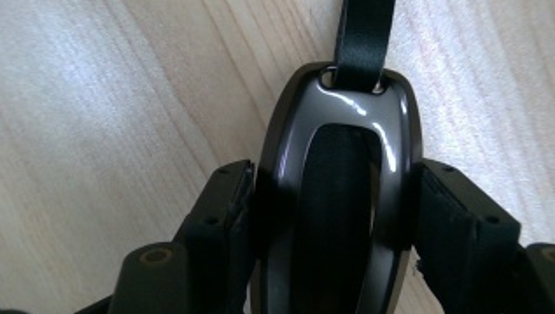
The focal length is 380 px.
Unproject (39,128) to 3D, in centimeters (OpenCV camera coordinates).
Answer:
(-7.1, -0.8, 11.7)

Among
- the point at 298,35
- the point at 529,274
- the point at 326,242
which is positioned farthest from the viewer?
the point at 298,35

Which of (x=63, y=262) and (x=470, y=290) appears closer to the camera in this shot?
(x=470, y=290)

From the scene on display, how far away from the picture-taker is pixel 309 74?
3.09 inches

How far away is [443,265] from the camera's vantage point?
7.3 centimetres

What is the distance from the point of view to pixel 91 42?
111mm

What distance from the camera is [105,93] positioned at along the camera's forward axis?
114mm

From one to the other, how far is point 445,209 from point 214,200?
1.80 inches

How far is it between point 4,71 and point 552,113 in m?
0.159

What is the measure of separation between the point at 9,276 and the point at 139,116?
70mm

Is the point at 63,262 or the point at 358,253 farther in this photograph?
the point at 63,262

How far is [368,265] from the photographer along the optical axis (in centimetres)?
8.0

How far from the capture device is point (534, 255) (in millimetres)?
62

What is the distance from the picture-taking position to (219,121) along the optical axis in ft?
0.371

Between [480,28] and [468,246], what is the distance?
68 mm

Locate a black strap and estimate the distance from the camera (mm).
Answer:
(366, 16), 75 mm

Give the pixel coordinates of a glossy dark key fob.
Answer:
(340, 132)

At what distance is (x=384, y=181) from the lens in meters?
0.078

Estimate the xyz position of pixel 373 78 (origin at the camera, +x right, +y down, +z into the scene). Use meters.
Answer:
(0.020, -0.016, 0.076)
